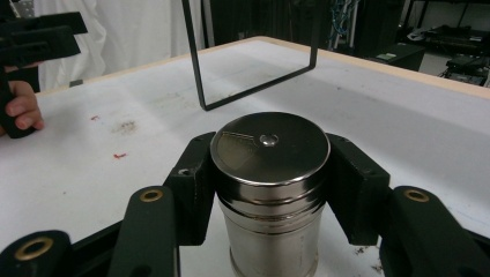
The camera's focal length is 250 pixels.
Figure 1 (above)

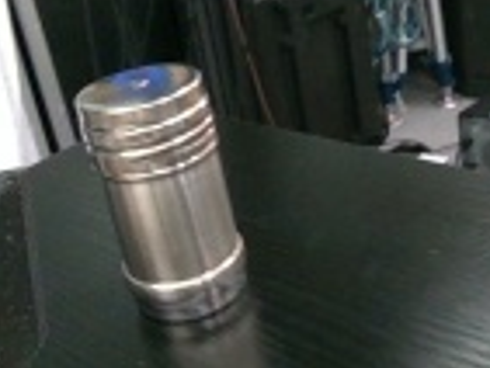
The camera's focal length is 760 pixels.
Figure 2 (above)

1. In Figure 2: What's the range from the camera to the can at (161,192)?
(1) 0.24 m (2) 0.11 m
(1)
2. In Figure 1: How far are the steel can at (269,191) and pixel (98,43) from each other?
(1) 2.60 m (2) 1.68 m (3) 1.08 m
(2)
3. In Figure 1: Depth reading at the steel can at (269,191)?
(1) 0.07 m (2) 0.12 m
(1)
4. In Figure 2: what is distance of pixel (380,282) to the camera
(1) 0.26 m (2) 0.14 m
(1)
